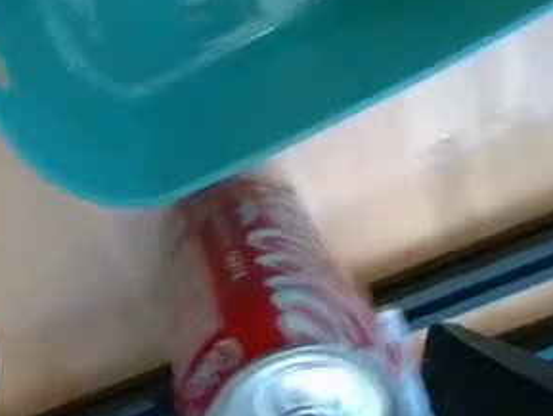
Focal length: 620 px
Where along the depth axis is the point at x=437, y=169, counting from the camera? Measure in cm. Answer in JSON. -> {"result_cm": 28.2}
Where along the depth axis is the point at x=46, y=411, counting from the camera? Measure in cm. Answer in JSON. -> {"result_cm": 28.3}
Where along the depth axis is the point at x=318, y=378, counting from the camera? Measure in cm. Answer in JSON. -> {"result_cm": 16.3}
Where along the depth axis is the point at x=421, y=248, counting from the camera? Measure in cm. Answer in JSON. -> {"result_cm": 29.3}
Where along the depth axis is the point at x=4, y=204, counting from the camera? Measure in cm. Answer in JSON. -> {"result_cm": 24.7}
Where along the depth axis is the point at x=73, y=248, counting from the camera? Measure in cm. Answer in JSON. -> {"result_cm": 26.0}
